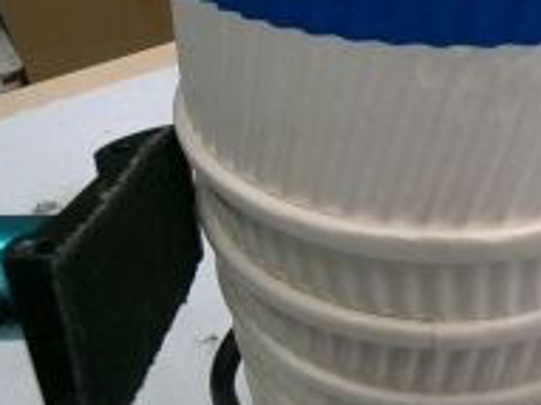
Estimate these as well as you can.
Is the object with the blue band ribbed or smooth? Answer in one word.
Ribbed
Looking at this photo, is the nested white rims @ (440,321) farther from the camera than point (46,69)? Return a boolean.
False
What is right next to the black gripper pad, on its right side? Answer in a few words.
a stack of white cups
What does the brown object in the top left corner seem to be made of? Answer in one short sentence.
It seems to be made of cardboard.
